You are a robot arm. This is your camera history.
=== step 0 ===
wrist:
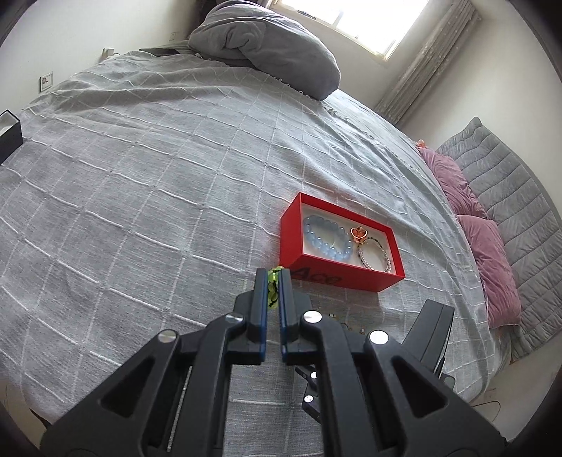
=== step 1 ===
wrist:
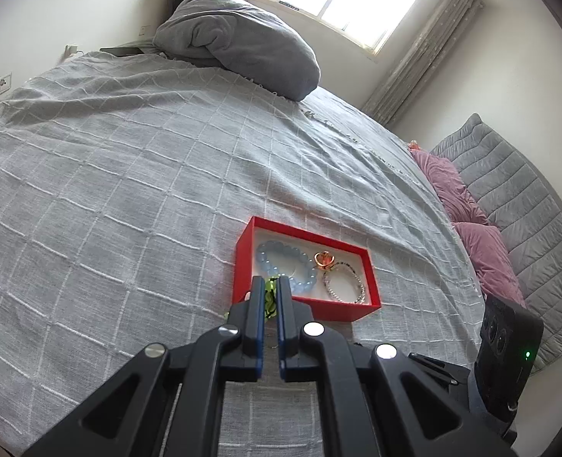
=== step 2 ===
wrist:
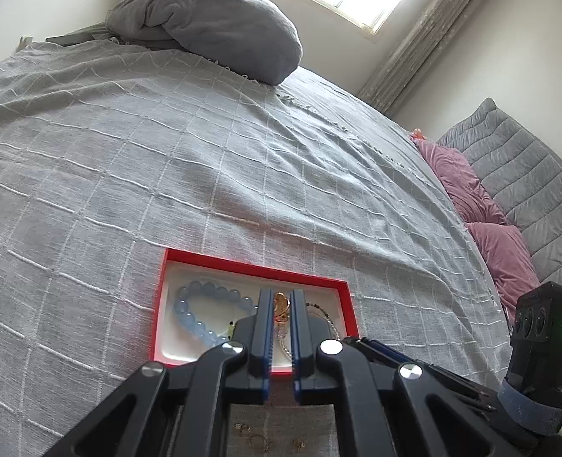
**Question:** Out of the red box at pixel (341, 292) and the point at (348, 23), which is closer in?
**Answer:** The red box at pixel (341, 292) sits closer.

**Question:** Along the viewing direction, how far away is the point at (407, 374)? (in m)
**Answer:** It's about 0.061m away.

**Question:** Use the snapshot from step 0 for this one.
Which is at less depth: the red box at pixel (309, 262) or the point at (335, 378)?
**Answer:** The nearer one is the point at (335, 378).

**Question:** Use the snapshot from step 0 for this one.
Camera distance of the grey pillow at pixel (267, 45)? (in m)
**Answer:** 0.568m.

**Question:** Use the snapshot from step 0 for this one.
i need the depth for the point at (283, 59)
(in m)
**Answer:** It's about 0.607m away.

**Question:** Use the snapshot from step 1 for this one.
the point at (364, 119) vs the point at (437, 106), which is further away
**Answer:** The point at (437, 106) lies farther out.

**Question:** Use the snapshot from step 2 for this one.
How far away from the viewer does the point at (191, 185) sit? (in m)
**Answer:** It's about 0.316m away.

